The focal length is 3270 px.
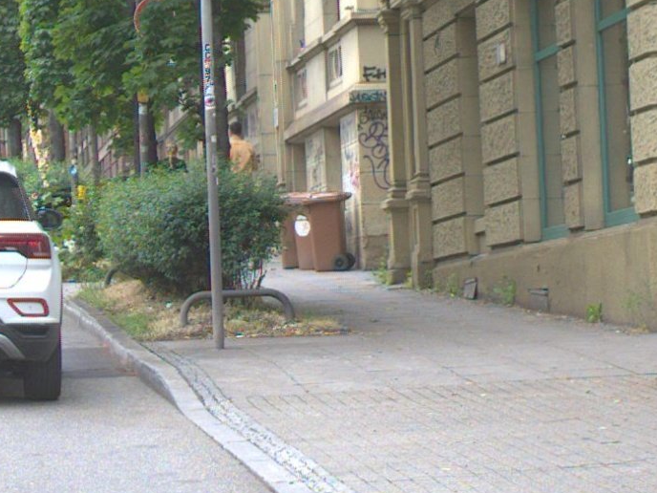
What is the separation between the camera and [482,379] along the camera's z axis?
67.6 feet

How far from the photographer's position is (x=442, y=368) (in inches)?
845

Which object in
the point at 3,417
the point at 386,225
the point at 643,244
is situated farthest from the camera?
the point at 386,225

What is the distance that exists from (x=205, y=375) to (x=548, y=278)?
26.0 feet

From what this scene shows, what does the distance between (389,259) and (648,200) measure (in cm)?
1264

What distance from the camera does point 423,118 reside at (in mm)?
35297

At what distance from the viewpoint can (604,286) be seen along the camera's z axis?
86.5 feet

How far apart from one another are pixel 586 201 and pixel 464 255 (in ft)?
14.4

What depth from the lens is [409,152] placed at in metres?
38.7

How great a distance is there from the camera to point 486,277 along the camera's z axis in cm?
3186

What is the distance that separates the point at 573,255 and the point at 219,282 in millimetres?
2980

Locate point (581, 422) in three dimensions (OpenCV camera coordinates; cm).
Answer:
(134, 93, 1753)

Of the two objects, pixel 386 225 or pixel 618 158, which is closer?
pixel 618 158

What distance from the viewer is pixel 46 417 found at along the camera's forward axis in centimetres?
1957

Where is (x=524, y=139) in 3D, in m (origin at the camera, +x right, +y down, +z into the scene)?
(1.78, -0.97, 29.90)

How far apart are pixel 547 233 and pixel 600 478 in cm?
1411

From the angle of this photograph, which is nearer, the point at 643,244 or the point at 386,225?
the point at 643,244

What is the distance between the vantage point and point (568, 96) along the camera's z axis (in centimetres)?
2890

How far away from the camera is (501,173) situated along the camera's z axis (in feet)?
104

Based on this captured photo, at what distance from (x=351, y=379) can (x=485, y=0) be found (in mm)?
11228

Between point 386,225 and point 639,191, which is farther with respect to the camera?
point 386,225

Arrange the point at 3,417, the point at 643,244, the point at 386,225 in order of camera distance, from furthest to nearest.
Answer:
the point at 386,225 > the point at 643,244 > the point at 3,417

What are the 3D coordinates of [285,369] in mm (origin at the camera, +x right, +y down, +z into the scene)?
(-287, 802, 21536)
